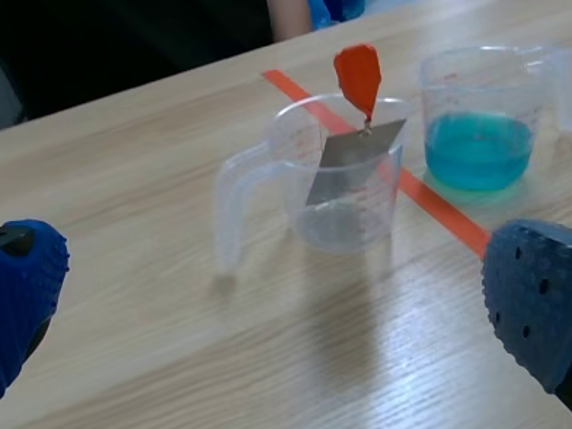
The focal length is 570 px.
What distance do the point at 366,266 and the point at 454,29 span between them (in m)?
0.411

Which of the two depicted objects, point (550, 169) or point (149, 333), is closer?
point (149, 333)

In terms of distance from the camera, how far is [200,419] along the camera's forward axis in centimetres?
32.0

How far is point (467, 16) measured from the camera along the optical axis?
28.43 inches

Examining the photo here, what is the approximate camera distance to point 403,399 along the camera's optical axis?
323mm

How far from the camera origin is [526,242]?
102mm

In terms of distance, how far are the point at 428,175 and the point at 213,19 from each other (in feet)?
1.404

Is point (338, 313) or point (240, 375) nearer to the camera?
point (240, 375)

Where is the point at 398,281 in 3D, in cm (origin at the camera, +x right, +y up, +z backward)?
(7.4, -4.5, -39.2)

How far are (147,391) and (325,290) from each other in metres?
0.134

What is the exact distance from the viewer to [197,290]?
0.400 meters

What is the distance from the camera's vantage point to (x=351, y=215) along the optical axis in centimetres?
38.5

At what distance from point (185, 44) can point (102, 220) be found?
1.224ft

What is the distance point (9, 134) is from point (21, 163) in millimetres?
72

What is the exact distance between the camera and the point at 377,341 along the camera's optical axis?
0.355 m

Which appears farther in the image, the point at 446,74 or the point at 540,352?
the point at 446,74

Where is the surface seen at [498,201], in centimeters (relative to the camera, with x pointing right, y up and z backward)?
(15.9, 1.0, -44.7)

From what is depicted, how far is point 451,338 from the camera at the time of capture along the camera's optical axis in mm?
352

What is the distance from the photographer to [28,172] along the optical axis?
1.785ft

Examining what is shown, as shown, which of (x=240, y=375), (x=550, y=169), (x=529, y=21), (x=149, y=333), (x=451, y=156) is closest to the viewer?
(x=240, y=375)

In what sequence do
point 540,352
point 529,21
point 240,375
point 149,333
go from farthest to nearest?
point 529,21 > point 149,333 > point 240,375 > point 540,352

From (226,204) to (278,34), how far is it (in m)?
0.566

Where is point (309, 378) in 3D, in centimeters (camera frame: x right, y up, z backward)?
(1.3, -9.7, -33.7)
